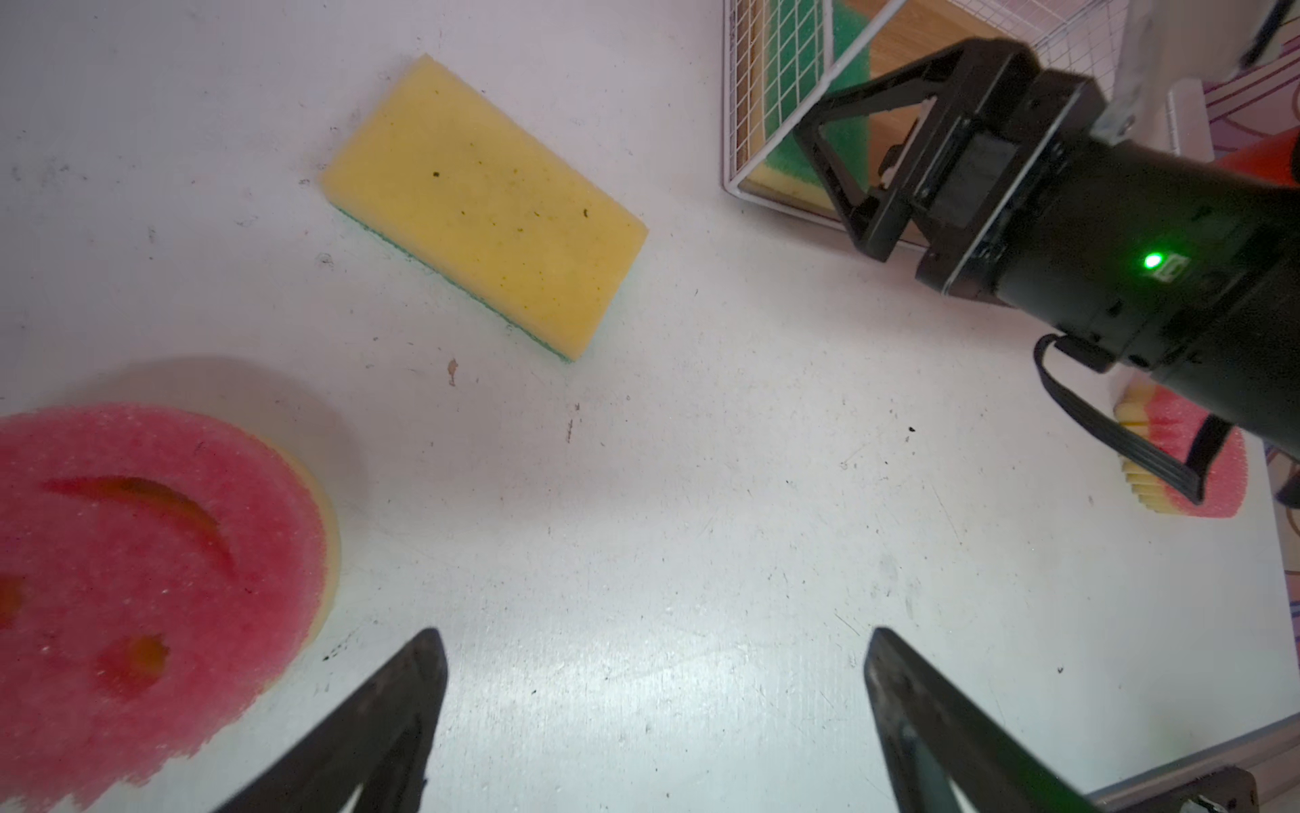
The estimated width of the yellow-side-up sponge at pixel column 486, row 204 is 70 millimeters.
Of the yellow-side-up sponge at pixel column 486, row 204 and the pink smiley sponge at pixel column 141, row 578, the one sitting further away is the yellow-side-up sponge.
